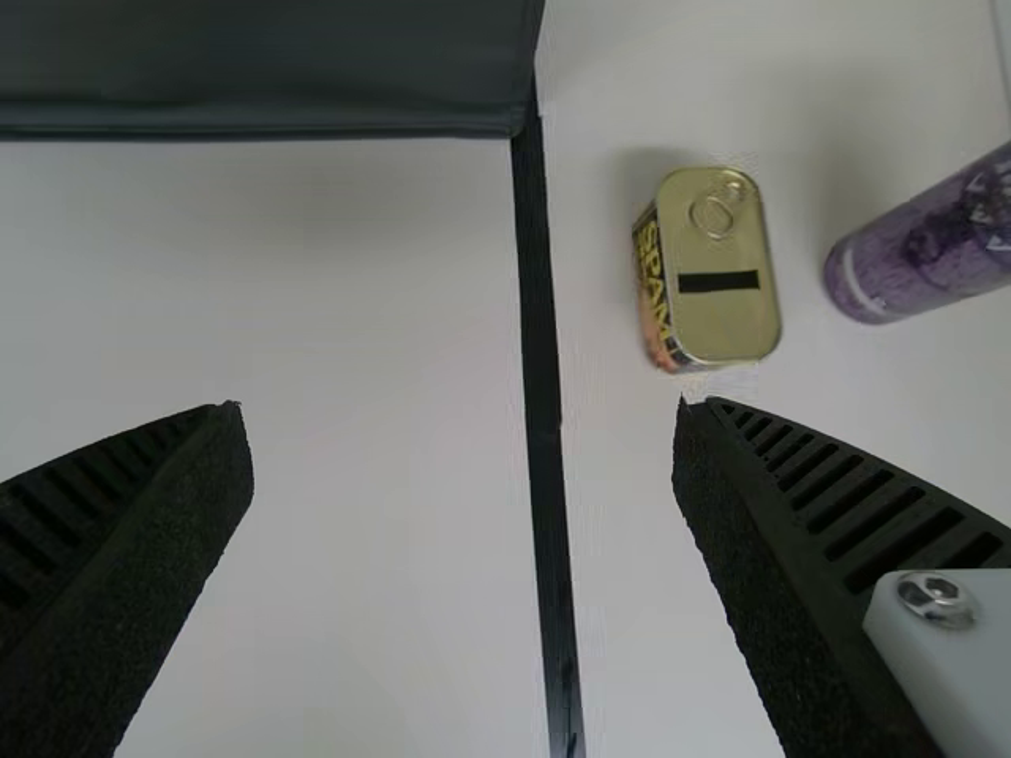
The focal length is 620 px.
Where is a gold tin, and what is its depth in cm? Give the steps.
Position in the image: (730, 285)
Endpoints: (686, 170), (718, 366)
Size in the image = √((718 - 686)² + (366 - 170)²) = 199 px
Actual size ≈ 10.1 cm
Distance = focal length × actual size / size in the image = 620 × 10.1 / 199 = 31.5 cm
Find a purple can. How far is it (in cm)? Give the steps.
Position in the image: (917, 255)
Endpoints: (908, 200), (965, 297)
Size in the image = √((965 - 908)² + (297 - 200)²) = 113 px
Actual size ≈ 5.3 cm
Distance = focal length × actual size / size in the image = 620 × 5.3 / 113 = 29.1 cm
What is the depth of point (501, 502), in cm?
32.4
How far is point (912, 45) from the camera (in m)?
0.394
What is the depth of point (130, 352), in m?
0.314
